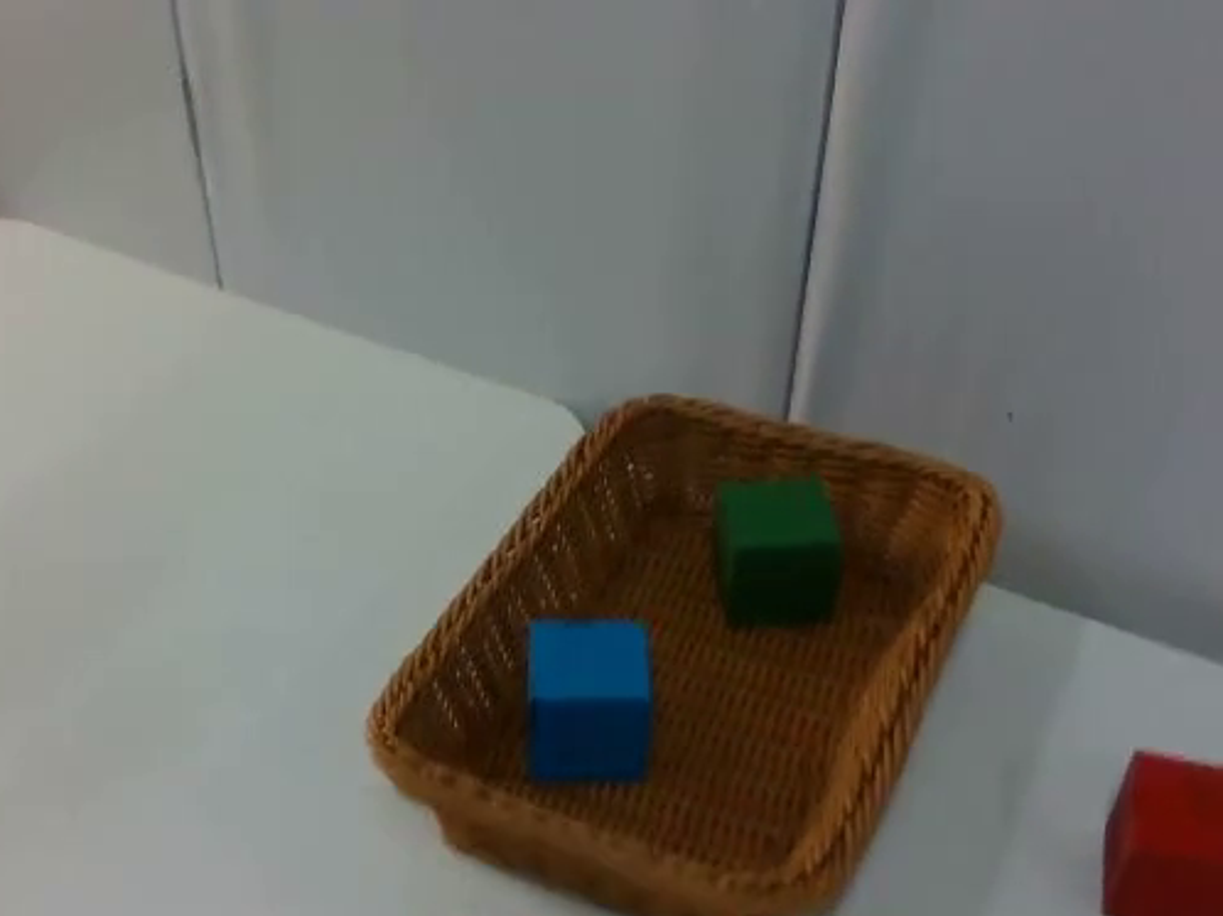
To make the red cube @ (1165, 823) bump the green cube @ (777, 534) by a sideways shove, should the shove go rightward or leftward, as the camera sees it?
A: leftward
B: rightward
A
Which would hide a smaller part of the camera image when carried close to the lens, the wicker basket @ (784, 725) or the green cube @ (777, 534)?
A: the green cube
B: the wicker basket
A
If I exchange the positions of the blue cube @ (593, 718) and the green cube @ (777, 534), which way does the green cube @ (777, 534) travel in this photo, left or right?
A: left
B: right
A
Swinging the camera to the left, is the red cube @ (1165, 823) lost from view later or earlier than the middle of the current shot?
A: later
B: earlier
B
